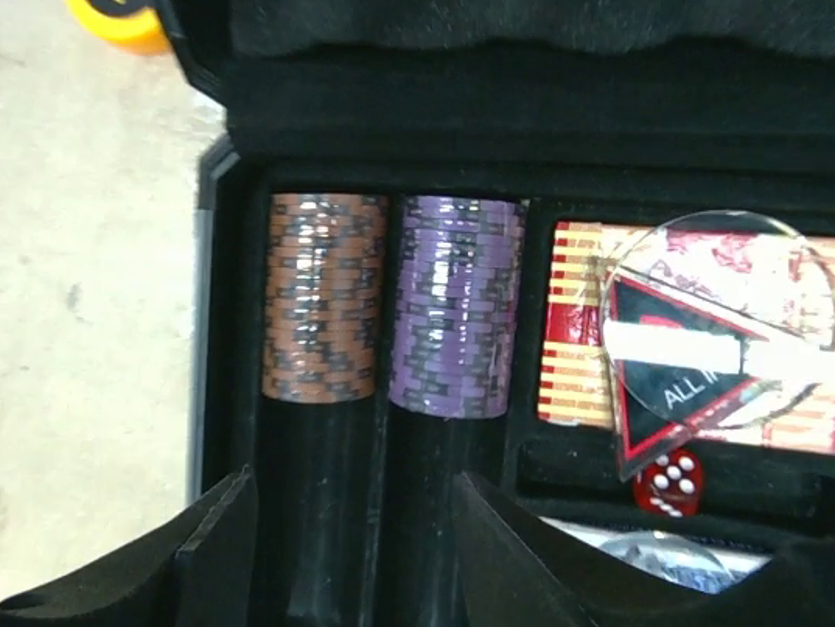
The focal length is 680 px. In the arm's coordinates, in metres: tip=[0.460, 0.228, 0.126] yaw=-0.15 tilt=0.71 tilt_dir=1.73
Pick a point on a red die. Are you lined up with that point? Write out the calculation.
Red die: at (670, 483)
Spot straight below the gripper: (410, 413)
Error right in the image ≈ 0.081 m
Error up in the image ≈ -0.022 m
Image right, in the arm's axes = (cos(yaw), sin(yaw)) = (cos(-0.15), sin(-0.15)) = (0.989, -0.149)
Image up, in the arm's axes = (-sin(yaw), cos(yaw)) = (0.149, 0.989)
Move = error right × image right + error up × image up = 0.081 × (0.989, -0.149) + (-0.022) × (0.149, 0.989) = (0.077, -0.034) m
Goal = tip + move = (0.460, 0.228) + (0.077, -0.034) = (0.537, 0.194) m
Distance to move = √(0.077² + (-0.034)²) = 0.084 m
Lined up (within 0.02 m)? 0.084 ≥ 0.02, so no
